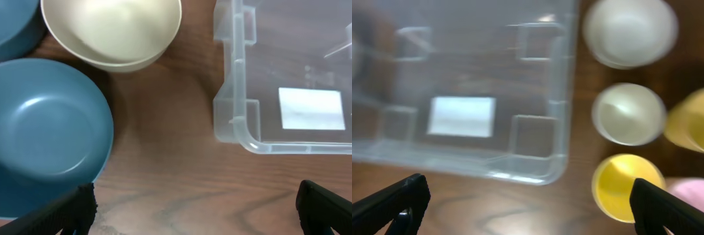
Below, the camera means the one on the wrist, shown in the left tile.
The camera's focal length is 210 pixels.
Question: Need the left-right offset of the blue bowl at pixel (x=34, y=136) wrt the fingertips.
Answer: Left by 203 millimetres.

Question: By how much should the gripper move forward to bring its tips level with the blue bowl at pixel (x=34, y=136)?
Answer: Around 162 millimetres.

